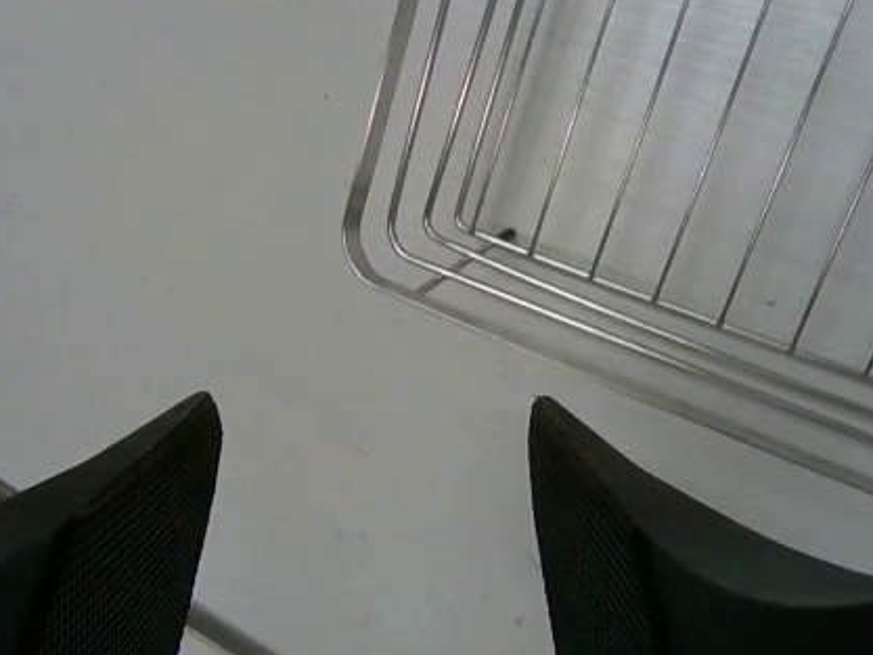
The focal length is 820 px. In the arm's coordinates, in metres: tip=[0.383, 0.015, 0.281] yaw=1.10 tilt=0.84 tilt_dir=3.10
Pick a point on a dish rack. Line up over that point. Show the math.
Dish rack: pixel (723, 137)
Where the gripper would land: (632, 286)
Offset right in the image ≈ 0.037 m
Offset up in the image ≈ 0.068 m
Image right, in the arm's axes = (cos(yaw), sin(yaw)) = (cos(1.10), sin(1.10)) = (0.454, 0.891)
Image up, in the arm's axes = (-sin(yaw), cos(yaw)) = (-0.891, 0.454)
Move = offset right × image right + offset up × image up = 0.037 × (0.454, 0.891) + 0.068 × (-0.891, 0.454) = (-0.044, 0.064) m
New position = tip + move = (0.383, 0.015) + (-0.044, 0.064) = (0.339, 0.079) m
Length of the move = √((-0.044)² + 0.064²) = 0.078 m
Lined up already (within 0.02 m)? 0.078 ≥ 0.02, so no
